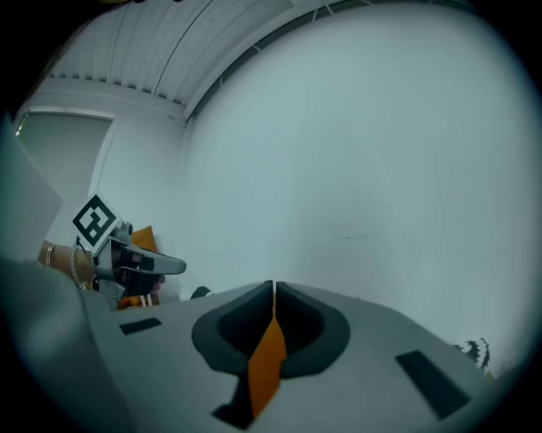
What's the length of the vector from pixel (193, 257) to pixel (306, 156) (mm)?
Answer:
I get 1161 millimetres.
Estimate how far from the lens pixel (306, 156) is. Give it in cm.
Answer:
42.8 centimetres, roughly.
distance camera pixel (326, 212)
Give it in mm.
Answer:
Approximately 382 millimetres.
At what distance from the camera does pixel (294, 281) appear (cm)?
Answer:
Its depth is about 43.1 centimetres.
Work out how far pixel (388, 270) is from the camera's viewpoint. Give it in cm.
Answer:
26.4 centimetres, roughly.
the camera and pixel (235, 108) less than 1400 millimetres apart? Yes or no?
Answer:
Yes.
